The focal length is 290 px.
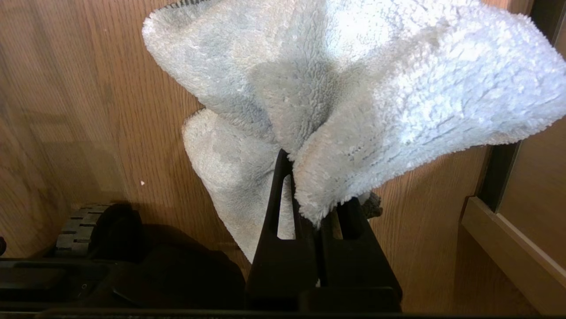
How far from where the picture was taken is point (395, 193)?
1.692 ft

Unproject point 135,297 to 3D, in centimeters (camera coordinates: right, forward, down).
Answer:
(-16.9, 32.6, 16.3)

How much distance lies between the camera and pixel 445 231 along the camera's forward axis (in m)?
0.554

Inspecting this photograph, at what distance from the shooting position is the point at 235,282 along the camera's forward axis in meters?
0.551

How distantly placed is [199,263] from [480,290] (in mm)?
612

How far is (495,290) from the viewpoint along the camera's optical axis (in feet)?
2.011

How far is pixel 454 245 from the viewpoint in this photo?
0.576 metres

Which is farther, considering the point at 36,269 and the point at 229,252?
the point at 229,252

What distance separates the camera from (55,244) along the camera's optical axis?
0.422m

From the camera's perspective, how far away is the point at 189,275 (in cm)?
47.1

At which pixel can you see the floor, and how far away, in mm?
[88,88], 446 mm

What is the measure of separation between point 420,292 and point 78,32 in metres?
0.817

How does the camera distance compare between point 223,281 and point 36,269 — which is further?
point 223,281

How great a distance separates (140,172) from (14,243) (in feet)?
1.118

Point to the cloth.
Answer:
[353,88]

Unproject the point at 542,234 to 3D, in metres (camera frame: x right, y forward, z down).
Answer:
(0.346, 0.366, 0.104)

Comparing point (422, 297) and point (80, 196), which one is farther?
point (422, 297)

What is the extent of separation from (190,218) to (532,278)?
535mm

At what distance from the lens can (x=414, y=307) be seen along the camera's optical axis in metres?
0.650
